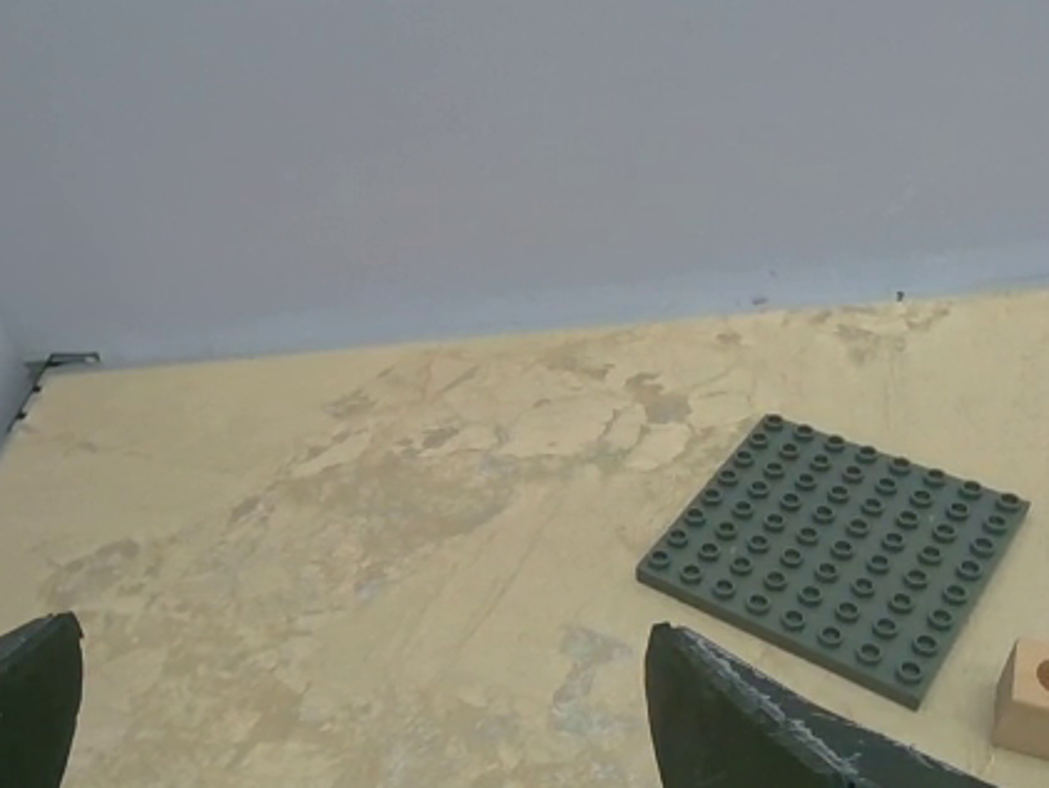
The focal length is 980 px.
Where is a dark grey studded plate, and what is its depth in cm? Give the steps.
Pixel: (843, 552)
Edges: (710, 483), (974, 607)
Size in the image = √((974 - 710)² + (607 - 483)²) = 292 px
Real size ≈ 12.5 cm
Depth = focal length × real size / size in the image = 980 × 12.5 / 292 = 42.0 cm
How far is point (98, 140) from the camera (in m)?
0.592
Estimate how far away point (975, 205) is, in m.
0.569
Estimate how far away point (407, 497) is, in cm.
51.6
